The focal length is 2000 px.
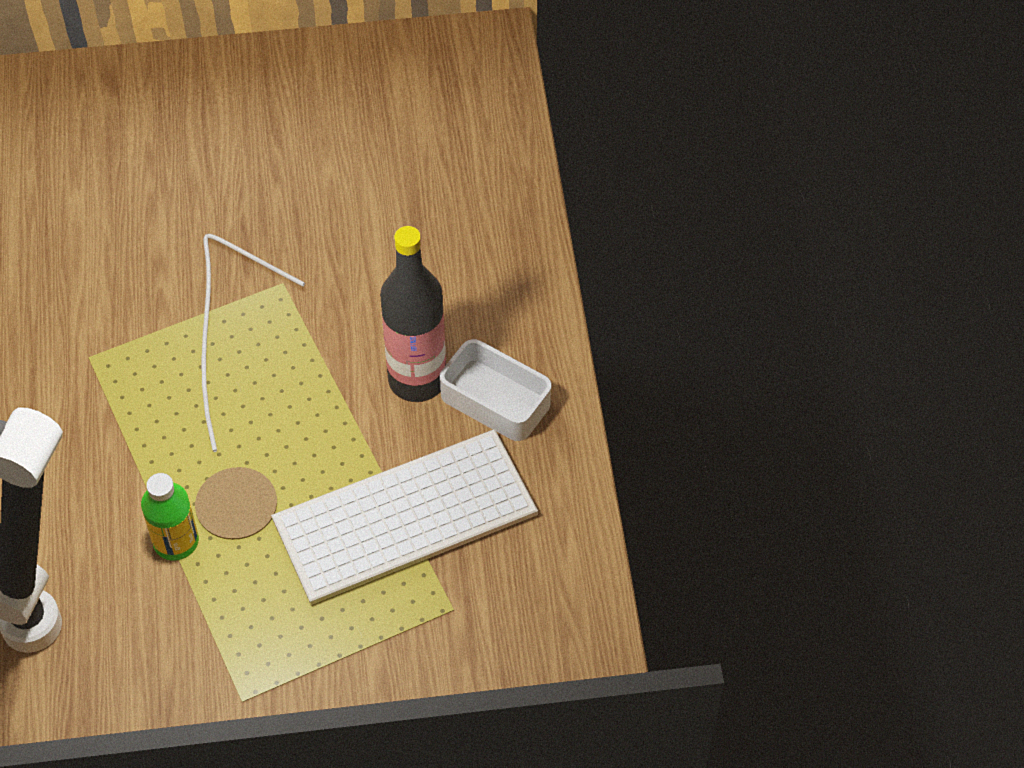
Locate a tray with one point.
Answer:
[495, 390]

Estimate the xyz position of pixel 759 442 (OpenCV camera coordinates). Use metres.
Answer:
(0.447, 0.106, 3.618)

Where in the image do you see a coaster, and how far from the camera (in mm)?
[236,503], 2480 mm

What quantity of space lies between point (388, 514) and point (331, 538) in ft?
0.250

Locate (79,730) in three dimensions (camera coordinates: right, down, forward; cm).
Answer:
(-50.2, 40.2, 232.2)

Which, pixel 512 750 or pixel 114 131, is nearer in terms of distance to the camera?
pixel 512 750

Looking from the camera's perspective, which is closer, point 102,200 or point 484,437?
point 484,437

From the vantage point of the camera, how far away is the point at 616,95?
406.8 centimetres

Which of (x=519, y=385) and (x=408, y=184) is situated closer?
(x=519, y=385)

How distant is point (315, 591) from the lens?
240.2 centimetres

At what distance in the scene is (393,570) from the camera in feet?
7.960

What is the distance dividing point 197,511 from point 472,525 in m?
0.342

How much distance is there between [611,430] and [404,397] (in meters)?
1.115

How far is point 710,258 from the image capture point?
3.843 metres

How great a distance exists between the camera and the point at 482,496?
2.471 meters

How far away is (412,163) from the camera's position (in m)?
2.784

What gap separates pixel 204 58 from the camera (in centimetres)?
288.9

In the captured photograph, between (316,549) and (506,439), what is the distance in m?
0.286

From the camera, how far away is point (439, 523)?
2.450 metres
